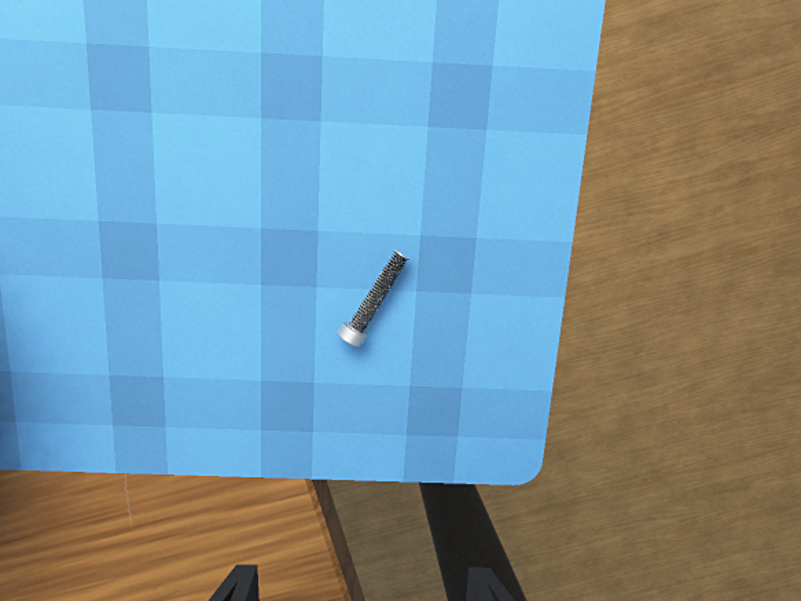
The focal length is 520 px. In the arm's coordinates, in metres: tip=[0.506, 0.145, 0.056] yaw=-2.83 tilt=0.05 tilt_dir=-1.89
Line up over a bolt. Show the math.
Bolt: at (371, 303)
Going straight down, the gripper lands at: (357, 417)
Offset right in the image: about 0.004 m
Offset up in the image: about 0.042 m
Image right, in the arm's axes = (cos(yaw), sin(yaw)) = (cos(-2.83), sin(-2.83)) = (-0.952, -0.307)
Image up, in the arm's axes = (-sin(yaw), cos(yaw)) = (0.307, -0.952)
Move = offset right * image right + offset up * image up = 0.004 * (-0.952, -0.307) + 0.042 * (0.307, -0.952) = (0.009, -0.041) m
New position = tip + move = (0.506, 0.145) + (0.009, -0.041) = (0.515, 0.104) m
Distance to move = sqrt(0.009^2 + (-0.041)^2) = 0.042 m
Lined up before the move (within 0.02 m)? 0.042 >= 0.02, so no
